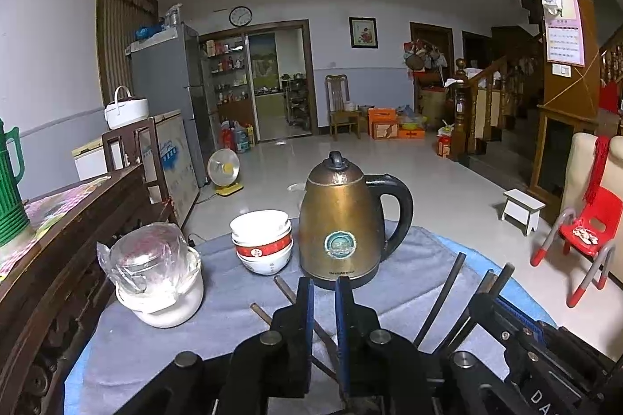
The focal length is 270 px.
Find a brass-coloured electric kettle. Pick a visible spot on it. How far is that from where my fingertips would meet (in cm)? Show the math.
Where the fingertips would meet: at (320, 286), depth ≈ 13.1 cm
Brass-coloured electric kettle: at (342, 224), depth ≈ 44.1 cm
Ahead = object depth − fingertip depth = 44.1 − 13.1 = 31.0 cm
Right of the fingertips ≈ 3.5 cm
Down from the fingertips ≈ -2.1 cm
Distance = √(ahead² + right² + down²) = √(31.0² + 3.5² + (-2.1)²) = 31.3 cm
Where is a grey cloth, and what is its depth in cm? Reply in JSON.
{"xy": [130, 352], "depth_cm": 35.5}
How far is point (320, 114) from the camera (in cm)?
443.9
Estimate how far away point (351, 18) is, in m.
3.703
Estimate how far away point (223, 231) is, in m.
1.931
